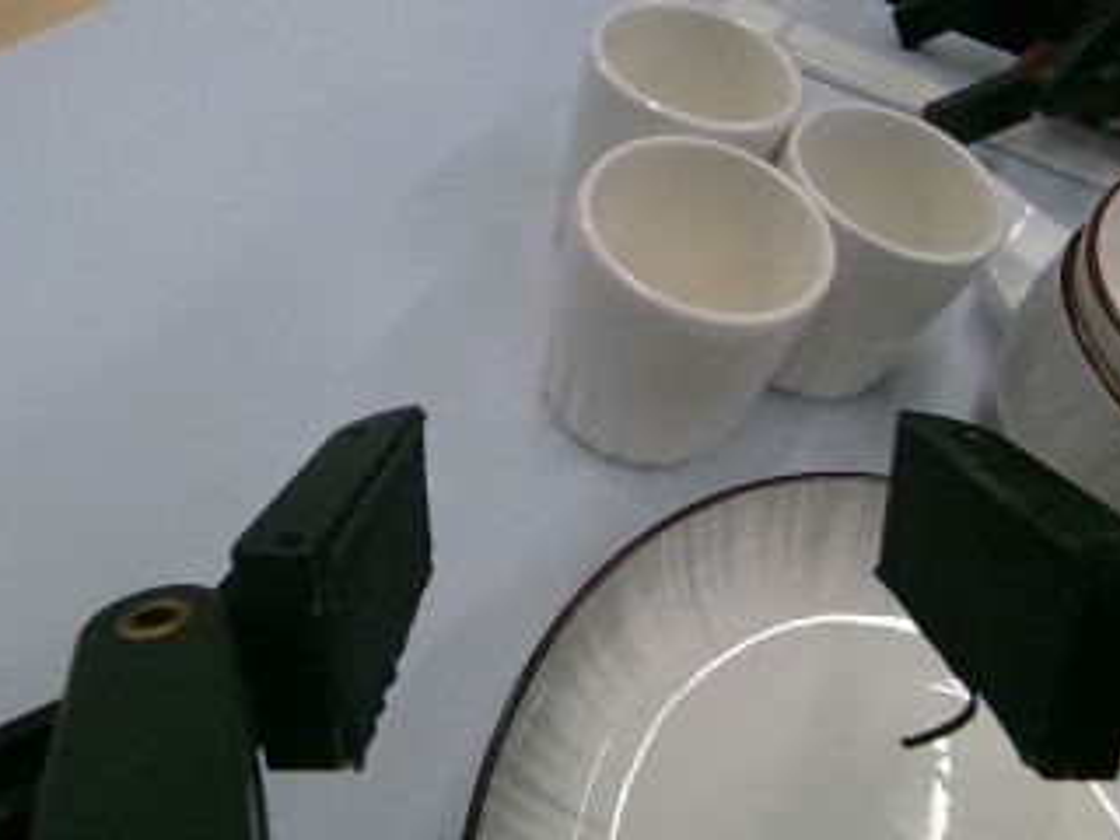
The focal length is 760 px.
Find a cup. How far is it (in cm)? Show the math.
Location: (698, 250)
Opposite edges: (599, 445), (745, 154)
Size in pixels = sqrt((745 - 599)**2 + (445 - 154)**2) = 326 px
Real size ~ 8.4 cm
Depth = focal length * real size / size in pixels = 760 * 8.4 / 326 = 19.6 cm
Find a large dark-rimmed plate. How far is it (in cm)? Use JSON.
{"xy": [733, 680], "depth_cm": 17.1}
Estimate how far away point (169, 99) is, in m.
0.261
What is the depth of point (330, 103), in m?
0.276
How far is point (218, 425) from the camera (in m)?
0.198
